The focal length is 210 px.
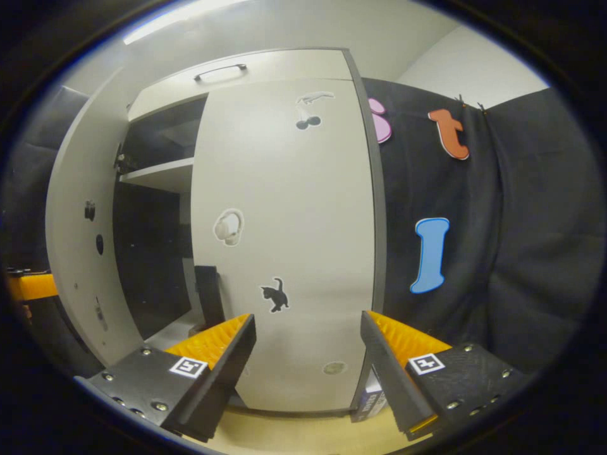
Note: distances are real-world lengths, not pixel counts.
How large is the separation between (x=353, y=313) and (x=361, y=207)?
166 millimetres

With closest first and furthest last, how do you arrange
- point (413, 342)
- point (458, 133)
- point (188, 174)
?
point (413, 342), point (188, 174), point (458, 133)

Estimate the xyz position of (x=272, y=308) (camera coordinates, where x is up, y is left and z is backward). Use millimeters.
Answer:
(-124, 42, -252)

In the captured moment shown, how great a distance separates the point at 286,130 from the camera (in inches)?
9.70

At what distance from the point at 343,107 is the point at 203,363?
34.5 cm

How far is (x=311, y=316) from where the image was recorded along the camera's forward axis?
0.834 ft

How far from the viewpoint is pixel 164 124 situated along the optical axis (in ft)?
1.08

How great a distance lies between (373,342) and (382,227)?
0.18 meters

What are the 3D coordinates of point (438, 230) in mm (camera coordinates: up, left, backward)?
(-10, -451, -572)

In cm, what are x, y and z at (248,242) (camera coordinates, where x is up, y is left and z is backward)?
(-2.1, 7.0, -24.9)

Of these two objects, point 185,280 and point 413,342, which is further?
point 185,280

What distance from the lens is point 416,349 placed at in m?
0.08

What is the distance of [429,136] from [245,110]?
63.4cm

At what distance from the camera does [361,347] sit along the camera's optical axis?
259 millimetres

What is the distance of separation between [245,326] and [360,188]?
21.8 cm

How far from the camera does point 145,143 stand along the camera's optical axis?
0.35 metres

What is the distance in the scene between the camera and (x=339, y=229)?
251 millimetres

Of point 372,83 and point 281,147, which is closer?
point 281,147

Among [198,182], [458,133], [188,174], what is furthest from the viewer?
[458,133]

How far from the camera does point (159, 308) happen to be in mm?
397

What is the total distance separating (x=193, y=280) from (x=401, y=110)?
98.1 cm

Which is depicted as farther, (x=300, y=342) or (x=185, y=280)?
(x=185, y=280)

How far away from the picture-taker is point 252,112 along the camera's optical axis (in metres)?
0.24
